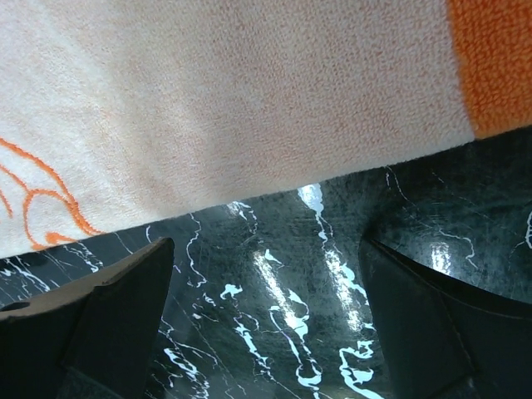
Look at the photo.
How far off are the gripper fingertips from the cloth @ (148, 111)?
about 3.0 in
